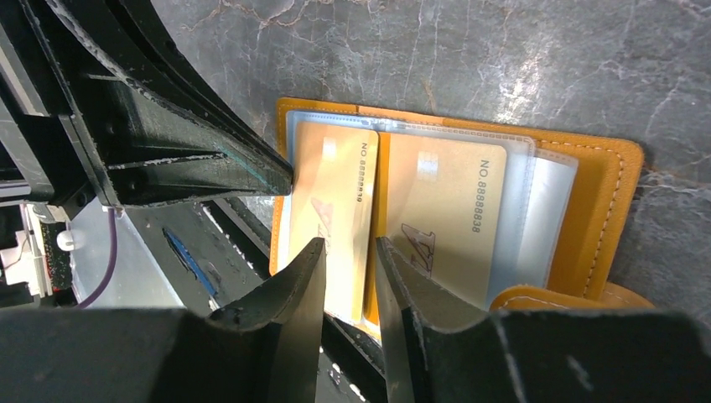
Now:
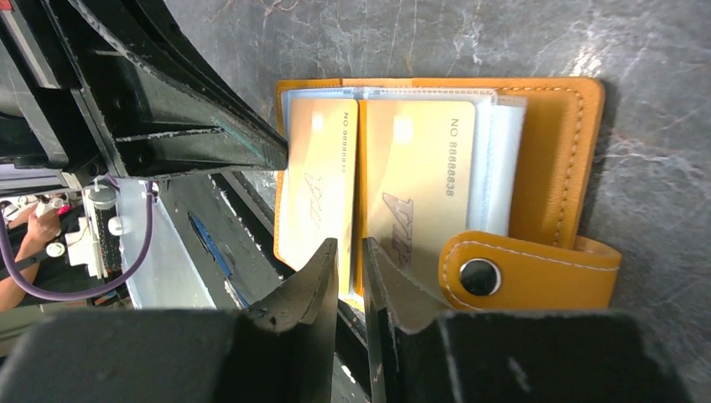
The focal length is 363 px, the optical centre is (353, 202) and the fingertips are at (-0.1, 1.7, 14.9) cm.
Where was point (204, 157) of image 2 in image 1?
[203, 182]
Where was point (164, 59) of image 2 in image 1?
[165, 83]
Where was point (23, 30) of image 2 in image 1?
[9, 55]
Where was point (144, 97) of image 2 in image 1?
[139, 121]
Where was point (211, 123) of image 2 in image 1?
[213, 149]
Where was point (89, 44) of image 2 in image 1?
[82, 67]
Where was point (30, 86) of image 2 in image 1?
[13, 113]
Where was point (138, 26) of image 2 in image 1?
[136, 47]
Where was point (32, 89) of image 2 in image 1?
[15, 117]
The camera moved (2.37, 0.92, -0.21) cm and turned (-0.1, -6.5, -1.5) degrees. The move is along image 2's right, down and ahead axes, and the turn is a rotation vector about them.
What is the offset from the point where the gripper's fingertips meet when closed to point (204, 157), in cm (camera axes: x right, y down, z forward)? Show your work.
In image 1: (203, 182)
Lens distortion: small
Corrected for the turn = (203, 182) rotated by (0.1, 6.5, 1.5) degrees = (250, 179)
Shift in x = 250 - 204 = 46 px
Pixels from centre = 250 - 353 = -103 px
Depth = (focal length * move right - pixels from centre * move ahead) / shift = (363 * 2.37 - (-103) * (-0.21)) / 46 = (860.31 - 21.63) / 46 = 838.68 / 46 = 18.2 cm
Right of the camera = (x - centre x) * depth / focal length = (204 - 353) * 18.2 / 363 = -7.5 cm
Down from the camera = (y - centre y) * depth / focal length = (157 - 202) * 18.2 / 363 = -2.3 cm
Offset = (right, down, depth) - fingertips = (-7.5, -2.3, 18.2) - (-0.1, 1.7, 14.9) = (-7.4, -4.0, 3.3) cm
Between the fingers? no
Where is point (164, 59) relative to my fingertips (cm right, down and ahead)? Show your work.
In image 1: (165, 83)
Lens distortion: small
Corrected for the turn = (165, 83) rotated by (0.1, 6.5, 1.5) degrees = (217, 84)
Shift in x = 217 - 164 = 53 px
Pixels from centre = 217 - 353 = -136 px
Depth = (focal length * move right - pixels from centre * move ahead) / shift = (363 * 2.37 - (-136) * (-0.21)) / 53 = (860.31 - 28.56) / 53 = 831.75 / 53 = 15.7 cm
Right of the camera ≈ -8.3 cm
Down from the camera ≈ -6.3 cm
Offset = (right, down, depth) - fingertips = (-8.3, -6.3, 15.7) - (-0.1, 1.7, 14.9) = (-8.2, -8.0, 0.8) cm
Between the fingers? no
